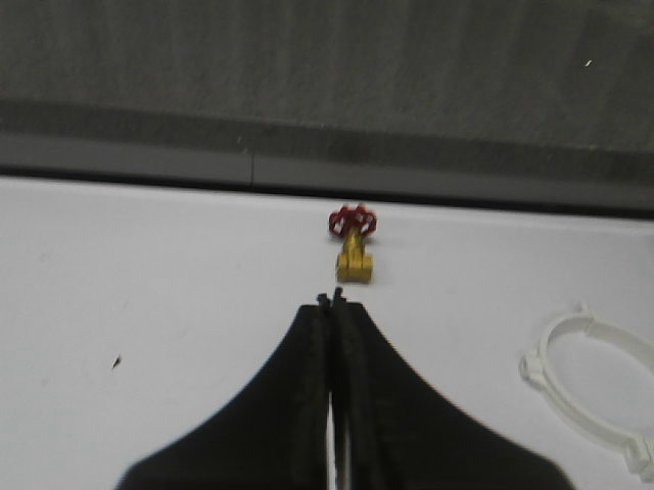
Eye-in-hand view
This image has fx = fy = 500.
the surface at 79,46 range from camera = 51.3 cm.
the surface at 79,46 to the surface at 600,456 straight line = 59.4 cm.
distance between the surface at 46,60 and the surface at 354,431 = 56.6 cm.
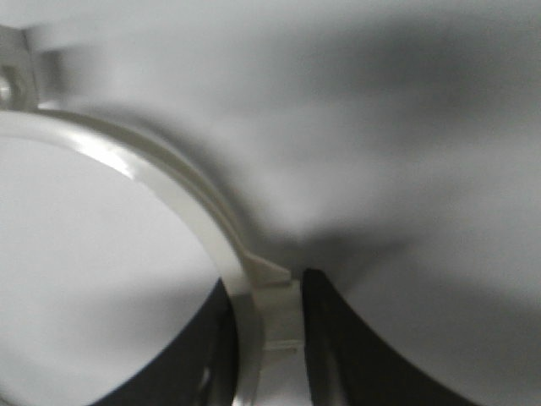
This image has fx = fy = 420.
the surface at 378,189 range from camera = 11.7 cm.
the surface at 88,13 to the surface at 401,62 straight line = 8.6 cm.
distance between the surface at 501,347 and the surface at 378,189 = 5.9 cm.
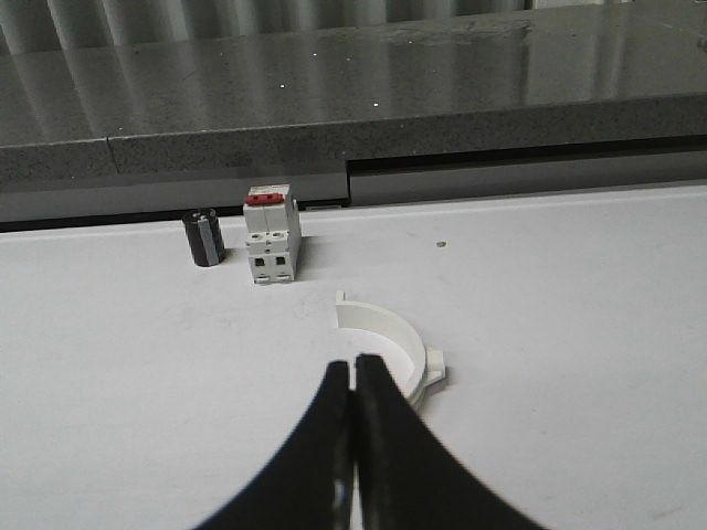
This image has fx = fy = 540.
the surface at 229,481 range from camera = 29.8 cm.
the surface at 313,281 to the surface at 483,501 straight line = 40.2 cm.
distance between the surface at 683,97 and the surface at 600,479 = 37.5 cm.
